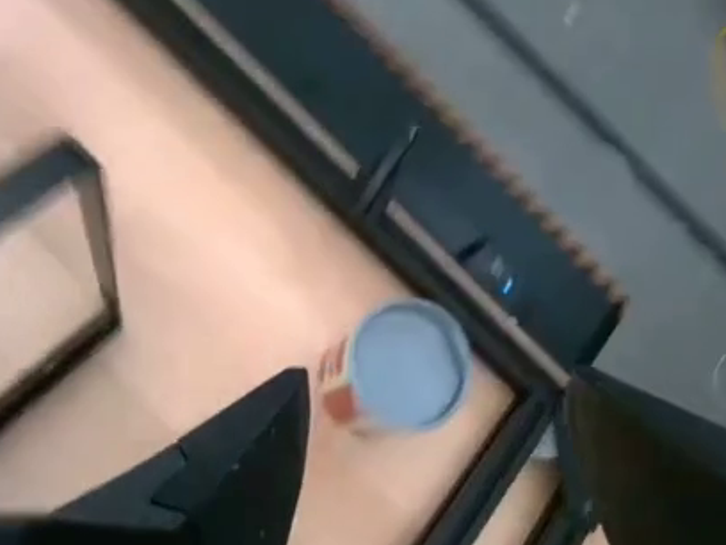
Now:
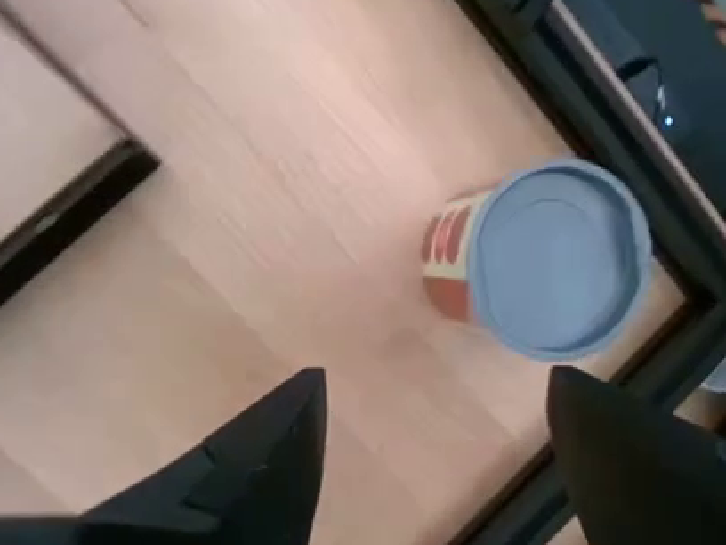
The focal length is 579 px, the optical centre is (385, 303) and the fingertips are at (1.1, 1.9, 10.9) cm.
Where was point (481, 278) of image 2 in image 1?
[360, 381]
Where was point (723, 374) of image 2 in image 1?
[547, 445]
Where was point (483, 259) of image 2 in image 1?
[359, 367]
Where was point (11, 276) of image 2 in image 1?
[15, 412]
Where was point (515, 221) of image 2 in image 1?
[377, 341]
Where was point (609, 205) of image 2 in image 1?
[437, 325]
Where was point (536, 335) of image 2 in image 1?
[403, 416]
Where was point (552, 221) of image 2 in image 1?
[401, 339]
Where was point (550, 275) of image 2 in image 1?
[406, 374]
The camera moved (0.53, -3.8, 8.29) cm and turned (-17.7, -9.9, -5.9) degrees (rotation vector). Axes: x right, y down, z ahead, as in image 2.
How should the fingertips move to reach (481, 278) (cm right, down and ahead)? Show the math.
Match in image 1: (360, 381)
Lens distortion: small
Without the rotation = (360, 381) rotated by (17.7, 9.9, 5.9) degrees = (463, 203)
Parallax in y = 203 − 278 = -75 px
Pixels from centre = 203 − 303 = -100 px
Depth = (focal length × move down − pixels from centre × move ahead) / parallax = (579 × (-3.8) − (-100) × 8.29) / (-75) = (-2200.2 − (-829)) / (-75) = -1371.2 / (-75) = 18.3 cm
Right of the camera = (x − centre x) × depth / focal length = (481 − 385) × 18.3 / 579 = 3.0 cm
Down from the camera = (y − centre y) × depth / focal length = (278 − 303) × 18.3 / 579 = -0.8 cm
Offset = (right, down, depth) − fingertips = (3.0, -0.8, 18.3) − (1.1, 1.9, 10.9) = (1.9, -2.7, 7.4) cm
Would closing now pinch that exact spot? no
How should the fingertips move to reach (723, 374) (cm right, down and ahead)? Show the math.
Match in image 1: (547, 445)
Lens distortion: small
Without the rotation = (547, 445) rotated by (17.7, 9.9, 5.9) degrees = (648, 288)
Parallax in y = 288 − 374 = -86 px
Pixels from centre = 288 − 303 = -15 px
Depth = (focal length × move down − pixels from centre × move ahead) / parallax = (579 × (-3.8) − (-15) × 8.29) / (-86) = (-2200.2 − (-124.35)) / (-86) = -2075.85 / (-86) = 24.1 cm
Right of the camera ≈ 14.2 cm
Down from the camera ≈ 3.0 cm
Offset = (right, down, depth) − fingertips = (14.2, 3.0, 24.1) − (1.1, 1.9, 10.9) = (13.1, 1.1, 13.2) cm
Would closing now pinch that exact spot? no
